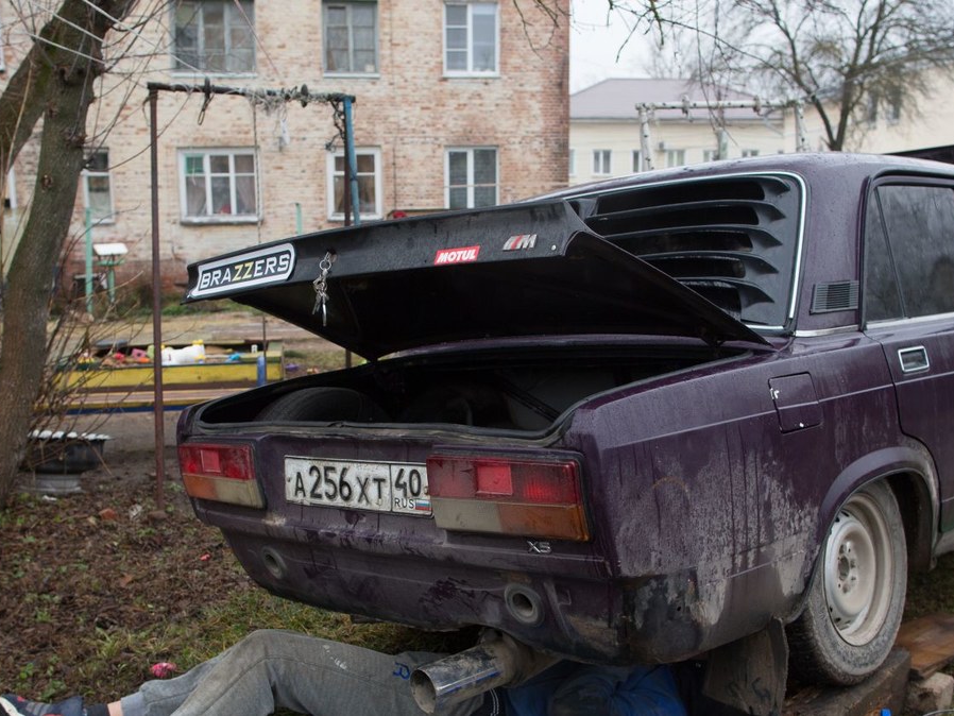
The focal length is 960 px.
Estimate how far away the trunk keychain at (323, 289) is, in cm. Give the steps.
Endpoints: (332, 252), (322, 326)
Physical size ≈ 19.8 cm
Apparent size = √((332 - 322)² + (326 - 252)²) = 75 px
Distance from the camera = focal length × physical size / apparent size = 960 × 19.8 / 75 = 253.4 cm
